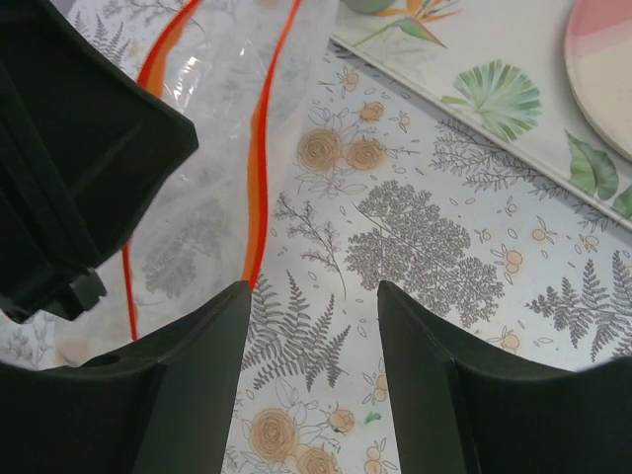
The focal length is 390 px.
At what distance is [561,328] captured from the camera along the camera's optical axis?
0.27 meters

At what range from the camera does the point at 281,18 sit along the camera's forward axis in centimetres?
37.5

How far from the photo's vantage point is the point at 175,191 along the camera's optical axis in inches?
14.62

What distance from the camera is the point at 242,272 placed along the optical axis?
1.107ft

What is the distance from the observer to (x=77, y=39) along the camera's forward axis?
9.9 cm

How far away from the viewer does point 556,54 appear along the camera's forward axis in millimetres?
291

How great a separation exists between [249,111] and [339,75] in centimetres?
9.0

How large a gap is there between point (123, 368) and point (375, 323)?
249 mm

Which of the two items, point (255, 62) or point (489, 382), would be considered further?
point (255, 62)

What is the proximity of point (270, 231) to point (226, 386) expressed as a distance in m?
0.23

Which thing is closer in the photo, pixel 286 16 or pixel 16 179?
pixel 16 179

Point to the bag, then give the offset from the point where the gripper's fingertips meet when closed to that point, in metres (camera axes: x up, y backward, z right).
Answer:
[213,148], offset (0.107, -0.219, -0.096)

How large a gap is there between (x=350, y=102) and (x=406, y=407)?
0.950 ft

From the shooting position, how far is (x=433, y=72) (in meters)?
0.32

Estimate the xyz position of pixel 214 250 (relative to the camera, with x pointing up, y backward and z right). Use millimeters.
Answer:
(-8, -348, -91)

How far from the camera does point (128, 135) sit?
127 millimetres

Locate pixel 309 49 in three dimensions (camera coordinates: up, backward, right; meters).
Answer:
(0.179, -0.360, -0.006)

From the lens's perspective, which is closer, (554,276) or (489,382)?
(489,382)
